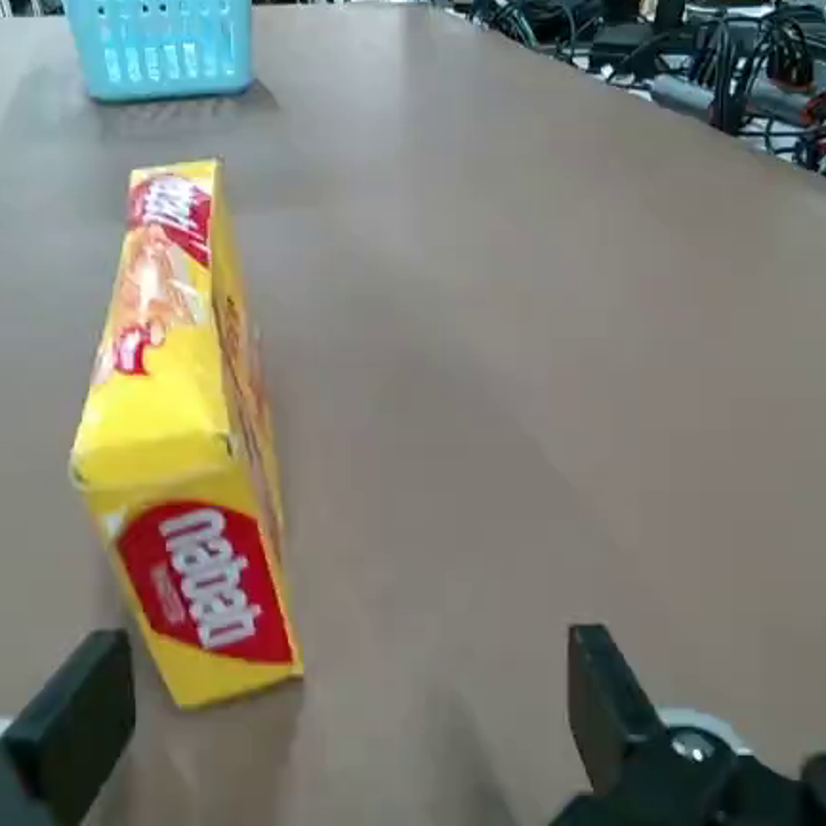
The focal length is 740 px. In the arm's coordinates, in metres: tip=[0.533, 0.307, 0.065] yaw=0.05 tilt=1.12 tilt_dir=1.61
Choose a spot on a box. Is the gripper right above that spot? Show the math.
Box: pixel (182, 426)
Spot straight below the gripper: (362, 788)
Gap right in the picture ≈ -0.039 m
Gap up in the picture ≈ 0.028 m
Picture right, in the arm's axes = (cos(yaw), sin(yaw)) = (cos(0.05), sin(0.05)) = (0.999, 0.050)
Picture up, in the arm's axes = (-sin(yaw), cos(yaw)) = (-0.050, 0.999)
Move = gap right × picture right + gap up × picture up = -0.039 × (0.999, 0.050) + 0.028 × (-0.050, 0.999) = (-0.040, 0.026) m
Target = tip + move = (0.533, 0.307) + (-0.040, 0.026) = (0.493, 0.333) m
Length of the move = √((-0.040)² + 0.026²) = 0.048 m
Lined up (within 0.02 m)? 0.048 ≥ 0.02, so no
